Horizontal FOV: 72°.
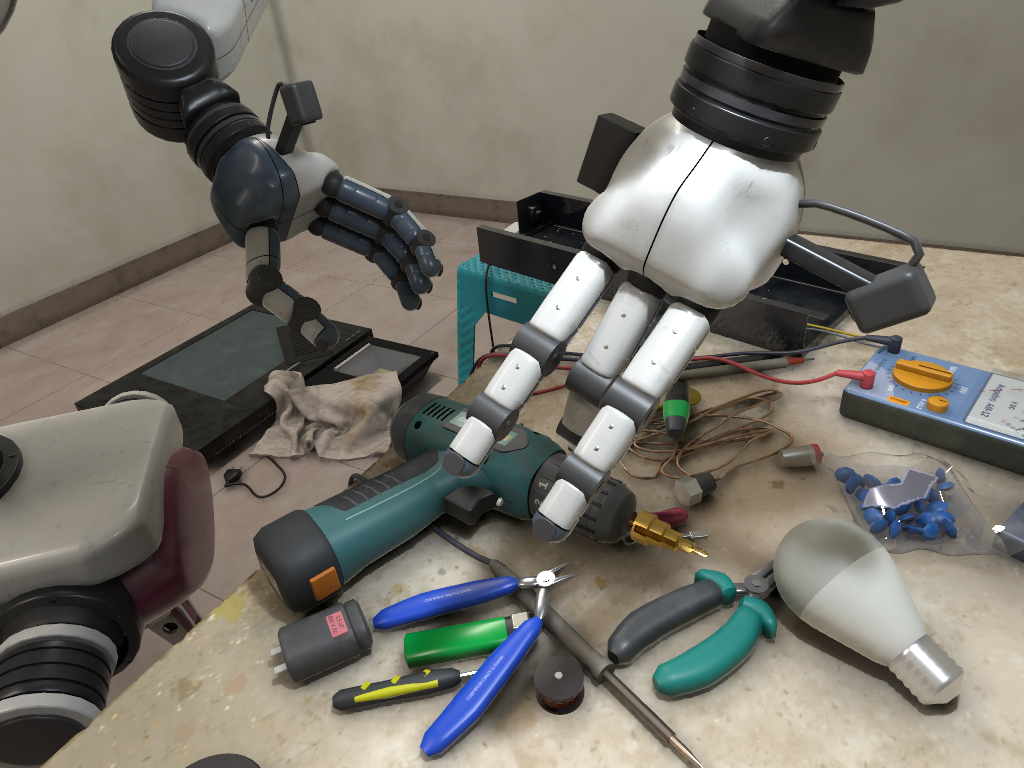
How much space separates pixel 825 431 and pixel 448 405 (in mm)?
288

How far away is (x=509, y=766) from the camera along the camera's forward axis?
1.127 feet

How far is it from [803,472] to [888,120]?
190.2 cm

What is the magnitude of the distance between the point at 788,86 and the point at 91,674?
67.1cm

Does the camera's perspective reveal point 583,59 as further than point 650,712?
Yes

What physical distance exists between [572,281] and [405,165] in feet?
9.284

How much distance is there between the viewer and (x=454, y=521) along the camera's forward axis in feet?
1.612

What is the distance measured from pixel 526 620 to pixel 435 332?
173.6 cm

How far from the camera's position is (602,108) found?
2397 millimetres

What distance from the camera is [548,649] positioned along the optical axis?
0.398m

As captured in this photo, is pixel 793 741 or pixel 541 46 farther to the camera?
pixel 541 46

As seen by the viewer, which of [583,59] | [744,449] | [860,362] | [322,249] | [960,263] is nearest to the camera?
[744,449]

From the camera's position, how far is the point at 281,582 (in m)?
0.407

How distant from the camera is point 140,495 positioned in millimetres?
670

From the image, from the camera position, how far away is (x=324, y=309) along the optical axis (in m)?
2.289

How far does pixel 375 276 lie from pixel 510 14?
0.999 metres

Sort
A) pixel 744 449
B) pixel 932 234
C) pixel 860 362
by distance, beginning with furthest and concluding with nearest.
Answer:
pixel 932 234
pixel 860 362
pixel 744 449

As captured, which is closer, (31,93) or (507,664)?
(507,664)

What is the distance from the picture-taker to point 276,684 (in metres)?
0.393

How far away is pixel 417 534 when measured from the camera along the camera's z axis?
0.484 m

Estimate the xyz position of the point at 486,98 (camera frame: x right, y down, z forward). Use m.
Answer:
(-0.094, -1.051, 2.599)

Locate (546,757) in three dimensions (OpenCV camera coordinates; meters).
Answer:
(0.017, 0.183, 0.346)

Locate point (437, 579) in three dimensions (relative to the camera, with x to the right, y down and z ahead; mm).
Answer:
(-47, 124, 448)
